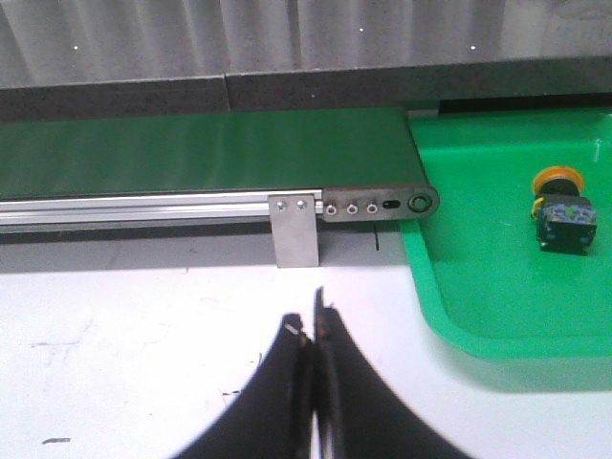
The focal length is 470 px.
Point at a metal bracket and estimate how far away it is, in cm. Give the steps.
Pixel: (294, 230)
Edges: (272, 232), (317, 229)
Apparent span = sqrt((317 - 272)^2 + (232 - 229)^2) = 45 px
Actual span ≈ 3.4 cm
Depth = focal length * actual span / apparent span = 470 * 3.4 / 45 = 35.5 cm
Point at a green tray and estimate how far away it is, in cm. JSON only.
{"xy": [477, 305], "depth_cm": 32.5}
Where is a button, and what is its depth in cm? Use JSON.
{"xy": [560, 208], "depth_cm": 36.3}
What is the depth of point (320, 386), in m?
0.092
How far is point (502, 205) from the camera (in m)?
0.427
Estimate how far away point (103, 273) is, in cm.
38.4
